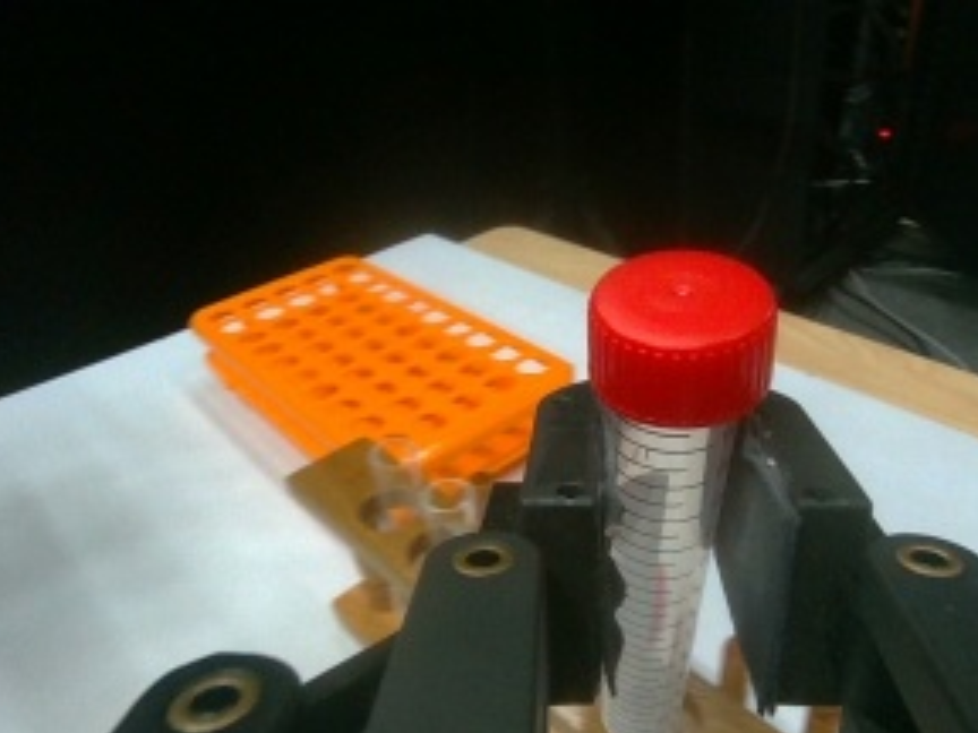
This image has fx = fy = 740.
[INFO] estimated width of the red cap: 0.017 m
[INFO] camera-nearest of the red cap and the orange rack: the red cap
